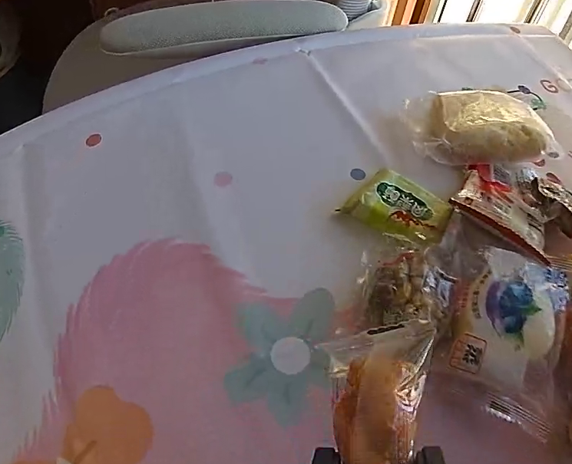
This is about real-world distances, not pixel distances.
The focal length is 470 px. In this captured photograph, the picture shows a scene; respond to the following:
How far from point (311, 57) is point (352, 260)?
20.8 centimetres

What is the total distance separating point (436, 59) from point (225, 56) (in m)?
0.189

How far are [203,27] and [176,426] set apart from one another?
0.333 m

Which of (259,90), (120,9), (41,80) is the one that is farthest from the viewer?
(41,80)

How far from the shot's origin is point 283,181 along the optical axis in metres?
0.316

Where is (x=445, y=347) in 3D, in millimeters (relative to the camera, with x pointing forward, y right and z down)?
(228, 82, 58)

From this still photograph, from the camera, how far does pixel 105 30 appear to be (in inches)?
15.00

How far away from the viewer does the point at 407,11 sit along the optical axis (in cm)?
86.6

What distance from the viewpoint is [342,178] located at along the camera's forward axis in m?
0.319

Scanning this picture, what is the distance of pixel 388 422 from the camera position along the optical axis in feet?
0.348

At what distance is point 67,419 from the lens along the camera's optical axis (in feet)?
0.744

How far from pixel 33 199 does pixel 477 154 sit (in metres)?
0.316

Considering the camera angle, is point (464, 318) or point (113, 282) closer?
point (464, 318)

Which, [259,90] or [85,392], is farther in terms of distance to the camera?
[259,90]

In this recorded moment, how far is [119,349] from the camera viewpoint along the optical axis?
0.250m

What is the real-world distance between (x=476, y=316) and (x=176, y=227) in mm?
186

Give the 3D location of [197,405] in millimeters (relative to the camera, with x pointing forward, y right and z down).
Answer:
(233, -48, 88)

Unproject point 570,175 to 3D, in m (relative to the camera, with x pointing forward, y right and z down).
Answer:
(0.340, 0.228, -0.058)

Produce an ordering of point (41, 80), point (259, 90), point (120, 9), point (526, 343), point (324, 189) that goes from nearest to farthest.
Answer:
point (526, 343), point (324, 189), point (259, 90), point (120, 9), point (41, 80)

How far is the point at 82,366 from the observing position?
244mm

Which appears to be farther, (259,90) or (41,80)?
(41,80)

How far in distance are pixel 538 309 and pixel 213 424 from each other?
185 millimetres

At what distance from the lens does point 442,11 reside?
841mm
